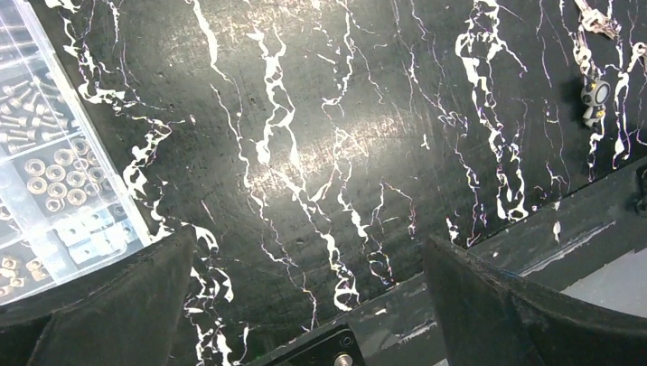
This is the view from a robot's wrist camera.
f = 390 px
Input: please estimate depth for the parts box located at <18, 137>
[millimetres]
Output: 270 millimetres
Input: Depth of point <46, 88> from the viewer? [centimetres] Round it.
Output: 27 centimetres
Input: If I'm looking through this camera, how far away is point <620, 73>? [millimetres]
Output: 453 millimetres
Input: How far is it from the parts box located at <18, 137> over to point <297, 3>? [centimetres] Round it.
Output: 23 centimetres
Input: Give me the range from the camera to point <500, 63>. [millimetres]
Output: 399 millimetres
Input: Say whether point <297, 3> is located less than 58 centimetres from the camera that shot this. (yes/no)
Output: yes
